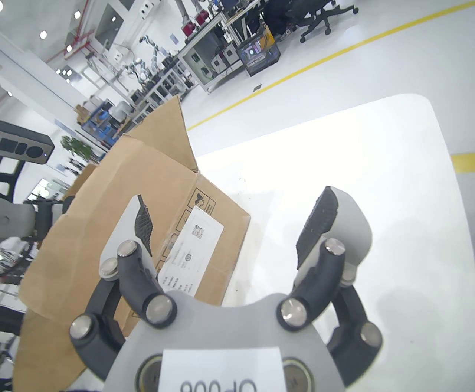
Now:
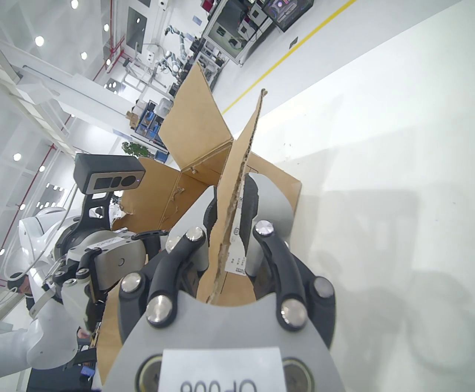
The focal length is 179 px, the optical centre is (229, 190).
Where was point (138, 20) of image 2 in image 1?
[113, 18]
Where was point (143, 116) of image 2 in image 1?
[95, 113]
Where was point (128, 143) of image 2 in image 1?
[70, 138]
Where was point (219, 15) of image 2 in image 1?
[197, 42]
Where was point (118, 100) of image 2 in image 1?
[69, 90]
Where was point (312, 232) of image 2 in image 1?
[254, 262]
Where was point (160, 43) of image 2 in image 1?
[132, 47]
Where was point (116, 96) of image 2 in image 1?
[68, 85]
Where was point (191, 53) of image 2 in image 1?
[162, 67]
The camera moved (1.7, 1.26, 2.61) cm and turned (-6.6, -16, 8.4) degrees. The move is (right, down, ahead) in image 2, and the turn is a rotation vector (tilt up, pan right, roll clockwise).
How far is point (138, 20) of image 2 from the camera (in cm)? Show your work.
Same point in image 1: (113, 18)
Lens distortion: too large to triangulate
Estimated depth: about 504.5 cm
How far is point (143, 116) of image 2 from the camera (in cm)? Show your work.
Same point in image 1: (95, 113)
Lens distortion: small
Without the rotation = (95, 113) rotated by (6.6, 16, -8.4) degrees = (147, 117)
Disparity in x = 147 - 143 = 4 px, too small to triangulate
Estimated depth: about 596.6 cm
